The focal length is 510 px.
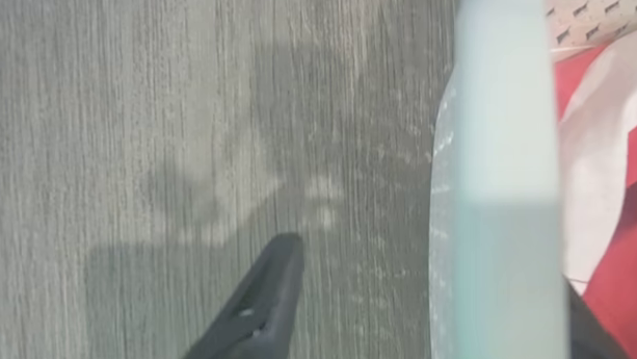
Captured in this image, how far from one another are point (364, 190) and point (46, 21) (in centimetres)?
14.5

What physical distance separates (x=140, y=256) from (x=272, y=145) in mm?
68

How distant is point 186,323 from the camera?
0.711 ft

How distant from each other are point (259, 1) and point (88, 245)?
0.120m

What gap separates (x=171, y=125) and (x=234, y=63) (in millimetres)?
35

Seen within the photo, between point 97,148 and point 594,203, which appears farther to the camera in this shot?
point 97,148

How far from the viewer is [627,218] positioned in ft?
0.516

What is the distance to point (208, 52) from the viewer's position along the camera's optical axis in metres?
0.220

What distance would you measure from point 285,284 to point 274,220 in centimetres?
12.6

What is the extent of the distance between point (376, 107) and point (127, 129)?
0.330 ft

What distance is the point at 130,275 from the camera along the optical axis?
0.718 feet

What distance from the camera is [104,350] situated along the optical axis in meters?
0.218

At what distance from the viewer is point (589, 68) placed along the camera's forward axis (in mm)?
162

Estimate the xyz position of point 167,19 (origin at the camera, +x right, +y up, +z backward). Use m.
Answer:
(-0.060, 0.065, -0.222)

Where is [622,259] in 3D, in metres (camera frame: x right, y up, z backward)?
(0.100, -0.027, -0.153)

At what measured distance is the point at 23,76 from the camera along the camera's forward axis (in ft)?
0.739

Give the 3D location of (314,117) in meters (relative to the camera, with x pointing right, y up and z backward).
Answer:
(-0.001, 0.026, -0.216)

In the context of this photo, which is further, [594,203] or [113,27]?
[113,27]

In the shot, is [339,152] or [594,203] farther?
[339,152]

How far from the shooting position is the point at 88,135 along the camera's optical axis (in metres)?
0.222

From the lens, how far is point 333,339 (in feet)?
0.695
